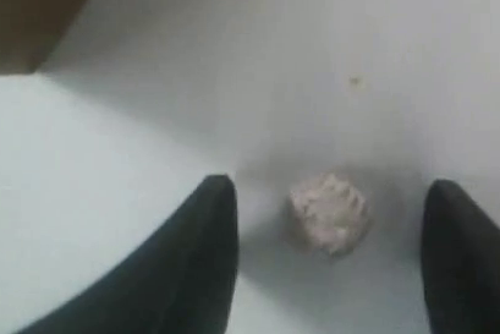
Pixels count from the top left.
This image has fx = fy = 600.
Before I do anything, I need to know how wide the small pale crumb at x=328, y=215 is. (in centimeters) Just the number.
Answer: 1.7
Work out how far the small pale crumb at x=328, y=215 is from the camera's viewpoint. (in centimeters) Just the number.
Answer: 12.2
